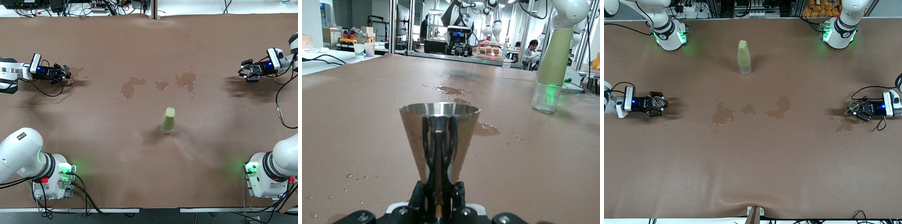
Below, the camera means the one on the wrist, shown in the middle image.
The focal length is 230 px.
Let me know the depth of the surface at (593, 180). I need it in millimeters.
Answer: 333 millimeters
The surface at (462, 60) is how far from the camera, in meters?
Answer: 2.346 meters
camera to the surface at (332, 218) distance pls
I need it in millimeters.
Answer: 216 millimeters
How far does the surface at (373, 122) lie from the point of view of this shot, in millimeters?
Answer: 455 millimeters
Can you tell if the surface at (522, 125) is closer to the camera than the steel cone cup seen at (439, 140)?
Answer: nope
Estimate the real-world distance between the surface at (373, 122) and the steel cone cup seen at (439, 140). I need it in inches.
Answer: 14.9 inches
